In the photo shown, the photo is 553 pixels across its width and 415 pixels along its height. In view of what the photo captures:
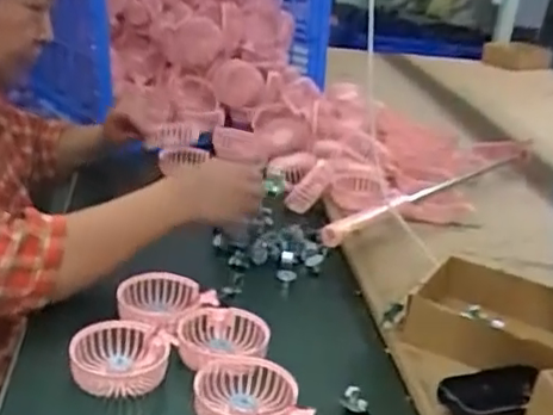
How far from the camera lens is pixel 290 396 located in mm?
615

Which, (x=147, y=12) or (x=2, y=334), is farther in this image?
(x=147, y=12)

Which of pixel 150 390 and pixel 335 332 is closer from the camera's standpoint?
pixel 150 390

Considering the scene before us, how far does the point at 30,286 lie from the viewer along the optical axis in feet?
2.269

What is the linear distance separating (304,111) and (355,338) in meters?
0.565

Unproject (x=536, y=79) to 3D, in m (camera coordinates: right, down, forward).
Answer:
(0.617, -0.303, 1.722)

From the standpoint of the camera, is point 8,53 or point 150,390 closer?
point 150,390

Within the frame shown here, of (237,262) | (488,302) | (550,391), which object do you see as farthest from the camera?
(237,262)

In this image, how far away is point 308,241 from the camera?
0.909 metres

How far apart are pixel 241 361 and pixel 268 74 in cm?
80.5

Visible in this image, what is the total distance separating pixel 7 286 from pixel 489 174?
0.776 m

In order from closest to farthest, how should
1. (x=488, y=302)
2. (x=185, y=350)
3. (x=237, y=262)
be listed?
(x=185, y=350) → (x=488, y=302) → (x=237, y=262)

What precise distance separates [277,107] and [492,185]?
386mm

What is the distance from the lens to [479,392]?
63.4 cm

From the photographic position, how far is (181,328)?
28.12 inches

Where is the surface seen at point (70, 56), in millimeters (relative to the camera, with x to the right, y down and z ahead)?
(-365, -267, 1258)

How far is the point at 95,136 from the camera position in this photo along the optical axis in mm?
1091

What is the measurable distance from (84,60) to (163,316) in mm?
680

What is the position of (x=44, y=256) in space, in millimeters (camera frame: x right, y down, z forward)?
(-236, 50, 715)

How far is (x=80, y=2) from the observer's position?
117.1cm

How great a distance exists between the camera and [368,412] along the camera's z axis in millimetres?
647

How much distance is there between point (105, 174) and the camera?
1.094m

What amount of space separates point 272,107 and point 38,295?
652 millimetres
